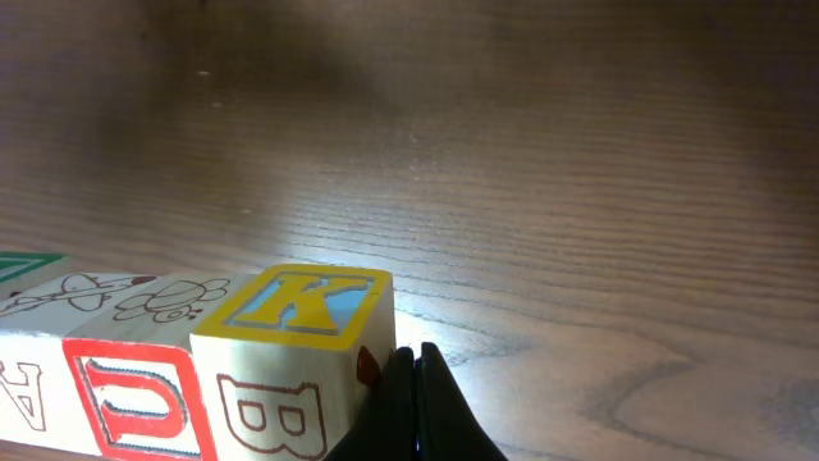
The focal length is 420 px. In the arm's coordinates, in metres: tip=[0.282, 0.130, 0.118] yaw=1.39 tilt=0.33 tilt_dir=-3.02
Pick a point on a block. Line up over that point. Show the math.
Block: pixel (294, 343)
Where the gripper would land: (431, 267)
Offset right in the image ≈ -0.017 m
Offset up in the image ≈ 0.016 m, after correcting for the viewing angle (in raw pixels, the point is below the landing spot)
Image right, in the arm's axes = (cos(yaw), sin(yaw)) = (cos(1.39), sin(1.39)) = (0.180, 0.984)
Image up, in the arm's axes = (-sin(yaw), cos(yaw)) = (-0.984, 0.180)
Move = offset right × image right + offset up × image up = -0.017 × (0.180, 0.984) + 0.016 × (-0.984, 0.180) = (-0.019, -0.014) m
New position = tip + move = (0.282, 0.130) + (-0.019, -0.014) = (0.263, 0.116) m
Length of the move = √((-0.019)² + (-0.014)²) = 0.024 m
Already lined up (within 0.02 m)? 0.024 ≥ 0.02, so no
